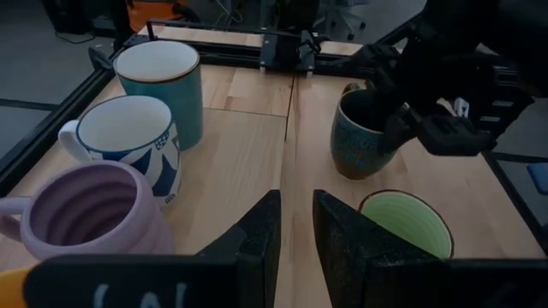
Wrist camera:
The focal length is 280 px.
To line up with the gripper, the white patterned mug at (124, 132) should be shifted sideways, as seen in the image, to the right.
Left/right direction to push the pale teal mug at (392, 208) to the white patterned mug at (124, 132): left.
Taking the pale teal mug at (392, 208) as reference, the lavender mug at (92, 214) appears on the left side in the photo.
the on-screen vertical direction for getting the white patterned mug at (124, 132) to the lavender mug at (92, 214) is down
